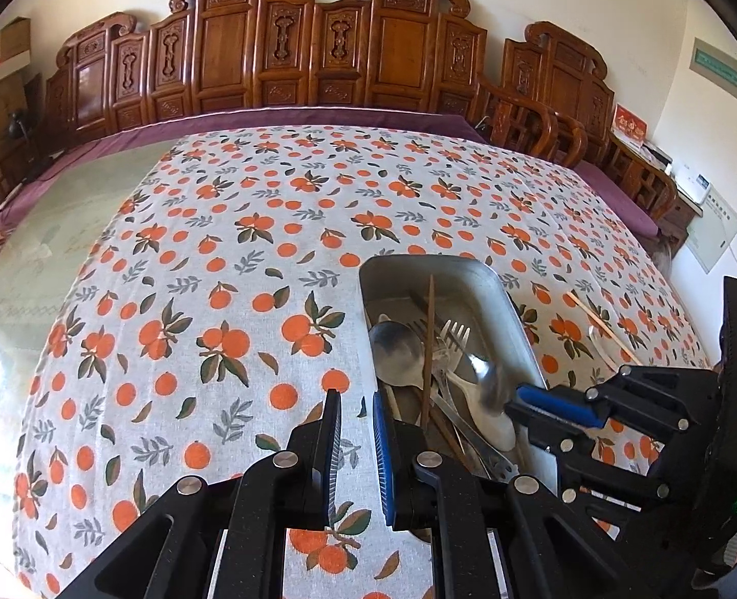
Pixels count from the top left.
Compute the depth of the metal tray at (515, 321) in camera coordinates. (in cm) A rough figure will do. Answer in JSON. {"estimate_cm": 23}
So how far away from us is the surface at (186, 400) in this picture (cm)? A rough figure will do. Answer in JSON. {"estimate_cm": 20}
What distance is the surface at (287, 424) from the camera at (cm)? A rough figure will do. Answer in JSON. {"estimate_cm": 21}
